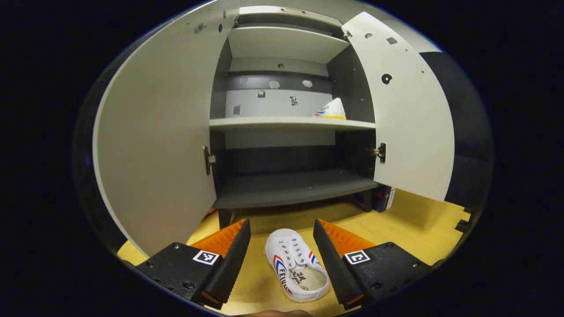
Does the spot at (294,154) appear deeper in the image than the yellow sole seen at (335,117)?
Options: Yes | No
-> Yes
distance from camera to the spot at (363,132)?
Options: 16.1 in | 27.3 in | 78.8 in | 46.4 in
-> 16.1 in
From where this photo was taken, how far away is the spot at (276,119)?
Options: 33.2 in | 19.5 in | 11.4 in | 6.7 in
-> 11.4 in
